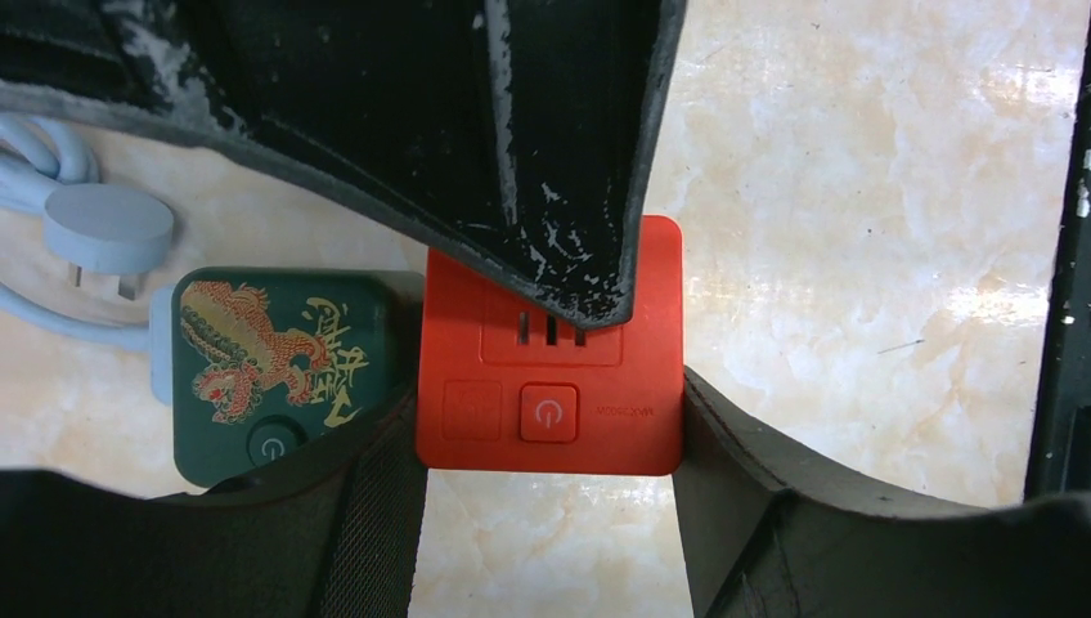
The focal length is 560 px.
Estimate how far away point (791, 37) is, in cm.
21.8
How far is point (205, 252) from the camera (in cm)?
21.8
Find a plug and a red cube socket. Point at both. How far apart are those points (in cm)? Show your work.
Plug: at (107, 224), depth ≈ 19.4 cm
Red cube socket: at (547, 398), depth ≈ 12.2 cm
Gap in the image plane ≈ 16.4 cm
Depth gap = 19.4 − 12.2 = 7.2 cm
Distance = √(gap in the image plane² + depth gap²) = √(16.4² + 7.2²) = 17.9 cm
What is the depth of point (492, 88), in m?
0.080
